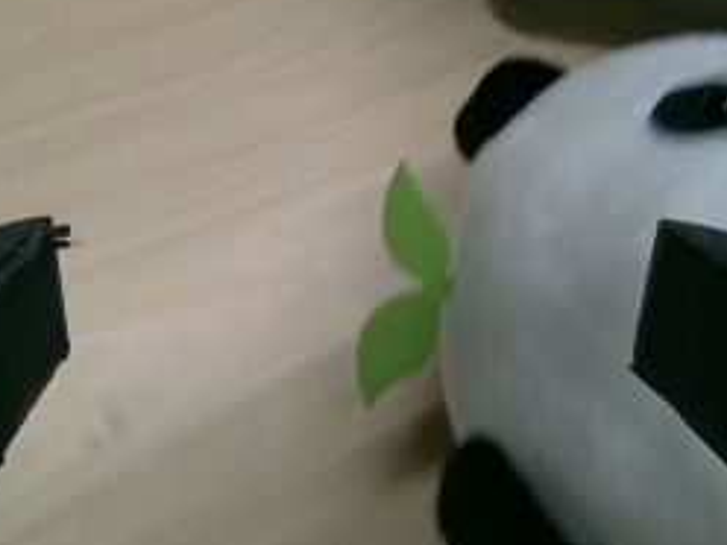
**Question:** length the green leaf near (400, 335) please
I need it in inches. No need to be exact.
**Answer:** 1 inch.

